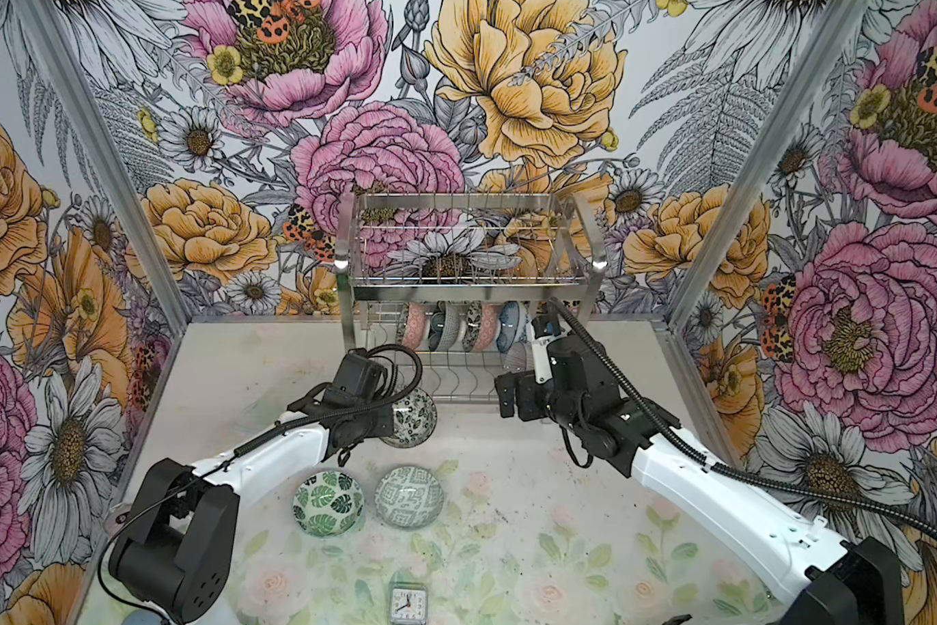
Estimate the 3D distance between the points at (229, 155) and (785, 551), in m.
0.991
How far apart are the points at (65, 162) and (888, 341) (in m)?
1.277
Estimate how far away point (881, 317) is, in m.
0.746
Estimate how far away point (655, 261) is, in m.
1.160
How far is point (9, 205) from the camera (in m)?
0.725
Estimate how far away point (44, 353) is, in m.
0.799
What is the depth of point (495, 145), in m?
0.954
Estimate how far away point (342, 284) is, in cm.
77.8
